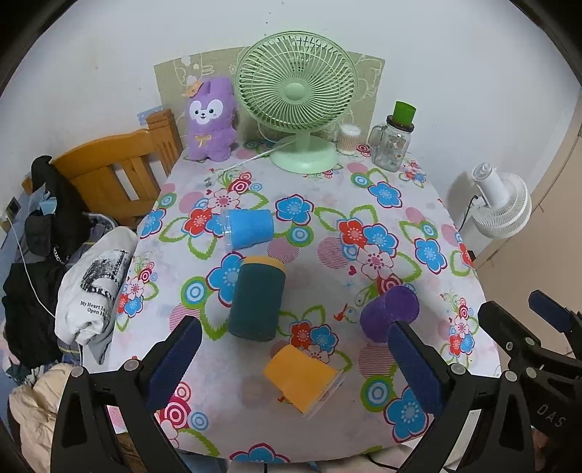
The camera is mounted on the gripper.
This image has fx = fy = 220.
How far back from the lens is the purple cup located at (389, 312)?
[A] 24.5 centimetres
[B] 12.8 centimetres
A
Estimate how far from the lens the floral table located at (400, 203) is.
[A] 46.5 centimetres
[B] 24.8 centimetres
A
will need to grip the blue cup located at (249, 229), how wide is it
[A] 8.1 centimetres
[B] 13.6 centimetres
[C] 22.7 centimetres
A
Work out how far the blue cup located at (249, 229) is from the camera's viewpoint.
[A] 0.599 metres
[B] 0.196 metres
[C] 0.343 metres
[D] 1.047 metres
C
